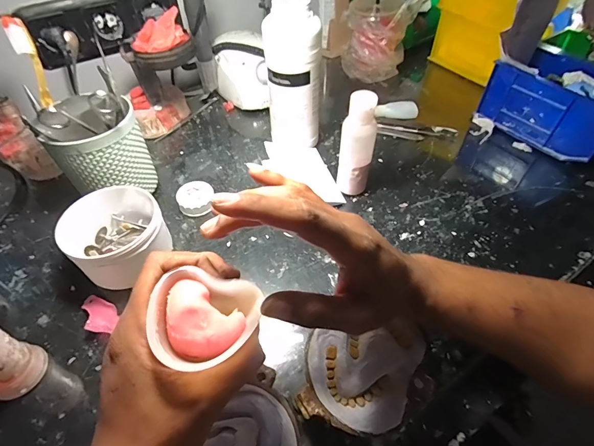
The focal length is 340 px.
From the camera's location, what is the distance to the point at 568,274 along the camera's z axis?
13.86 inches

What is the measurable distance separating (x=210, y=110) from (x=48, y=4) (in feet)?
0.786

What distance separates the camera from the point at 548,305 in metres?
0.251

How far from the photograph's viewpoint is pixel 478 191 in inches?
16.87

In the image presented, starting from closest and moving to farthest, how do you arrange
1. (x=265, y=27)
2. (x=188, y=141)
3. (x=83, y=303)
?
(x=83, y=303) → (x=265, y=27) → (x=188, y=141)

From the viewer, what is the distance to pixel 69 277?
0.354 meters

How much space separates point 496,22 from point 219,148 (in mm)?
473

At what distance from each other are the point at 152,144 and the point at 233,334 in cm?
39.9

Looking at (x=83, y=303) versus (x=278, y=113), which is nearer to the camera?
(x=83, y=303)

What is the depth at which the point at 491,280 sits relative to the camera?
0.860ft

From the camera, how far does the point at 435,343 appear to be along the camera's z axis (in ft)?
1.006

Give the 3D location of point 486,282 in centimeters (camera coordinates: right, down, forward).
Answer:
(14.5, 4.5, 26.0)

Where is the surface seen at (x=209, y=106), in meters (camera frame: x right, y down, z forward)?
(-0.144, -0.193, 0.564)

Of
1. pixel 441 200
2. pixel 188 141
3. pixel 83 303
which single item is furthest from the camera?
pixel 188 141

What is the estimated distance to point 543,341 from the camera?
25.0 cm

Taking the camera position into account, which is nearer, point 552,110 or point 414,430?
point 414,430

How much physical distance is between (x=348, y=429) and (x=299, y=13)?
0.388 meters

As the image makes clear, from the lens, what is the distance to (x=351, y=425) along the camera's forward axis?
0.242 metres

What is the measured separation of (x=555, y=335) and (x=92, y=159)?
0.433 m

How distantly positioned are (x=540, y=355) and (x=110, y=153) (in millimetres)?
423

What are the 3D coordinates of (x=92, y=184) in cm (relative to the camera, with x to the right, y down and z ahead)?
(-22.3, -4.1, 37.0)

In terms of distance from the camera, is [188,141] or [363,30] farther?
[363,30]

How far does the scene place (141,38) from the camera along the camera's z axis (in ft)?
1.308
